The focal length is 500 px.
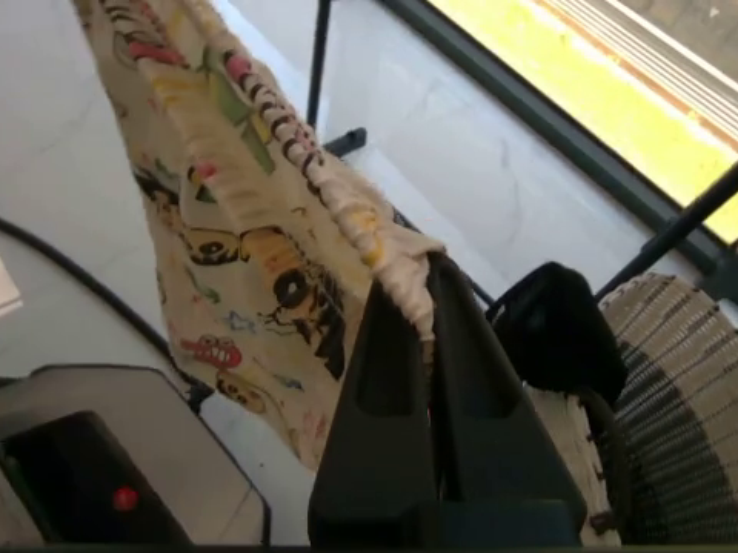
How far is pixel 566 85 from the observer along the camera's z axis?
1334mm

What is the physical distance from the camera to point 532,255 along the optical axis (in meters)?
1.125

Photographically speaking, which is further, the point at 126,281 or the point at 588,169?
the point at 588,169

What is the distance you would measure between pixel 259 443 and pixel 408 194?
0.631m

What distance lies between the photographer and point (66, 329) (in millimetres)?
839

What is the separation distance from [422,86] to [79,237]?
0.929 m

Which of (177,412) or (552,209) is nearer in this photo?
(177,412)

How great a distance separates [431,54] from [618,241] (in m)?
0.750

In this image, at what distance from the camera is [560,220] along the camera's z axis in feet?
3.936

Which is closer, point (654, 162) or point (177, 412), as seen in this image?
point (177, 412)

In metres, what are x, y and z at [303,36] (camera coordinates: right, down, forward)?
(-0.184, -0.676, 1.392)

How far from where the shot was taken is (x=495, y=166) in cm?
125.3

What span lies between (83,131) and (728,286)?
5.108ft

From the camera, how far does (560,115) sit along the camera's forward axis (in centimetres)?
136.8

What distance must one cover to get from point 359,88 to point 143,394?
956 millimetres

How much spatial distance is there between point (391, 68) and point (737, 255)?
1008 millimetres

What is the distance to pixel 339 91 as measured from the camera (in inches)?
50.75

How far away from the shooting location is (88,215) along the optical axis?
960mm

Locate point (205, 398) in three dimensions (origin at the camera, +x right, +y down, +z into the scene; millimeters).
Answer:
(-254, 189, 771)

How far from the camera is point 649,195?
1.280 meters

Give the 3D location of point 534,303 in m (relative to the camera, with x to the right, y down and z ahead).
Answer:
(0.186, 0.030, 0.561)
